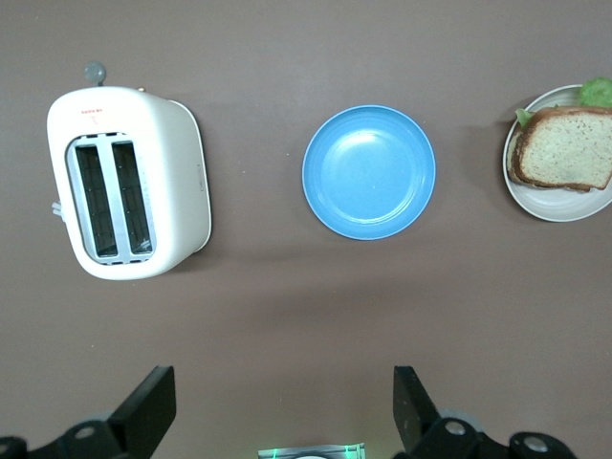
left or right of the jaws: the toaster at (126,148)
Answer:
left
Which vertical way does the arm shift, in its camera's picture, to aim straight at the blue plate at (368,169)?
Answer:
up
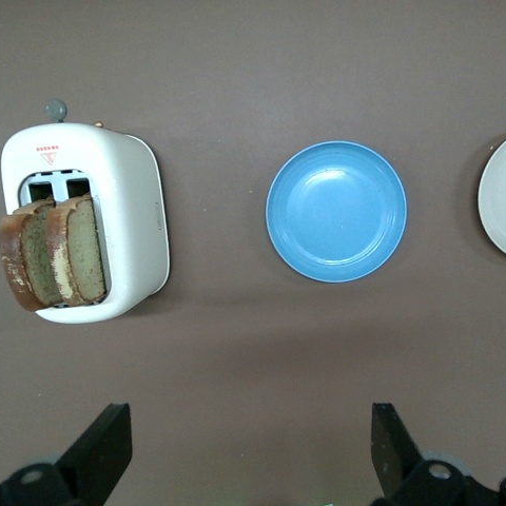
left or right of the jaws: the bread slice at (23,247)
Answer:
left
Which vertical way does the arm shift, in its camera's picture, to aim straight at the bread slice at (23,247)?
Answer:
up
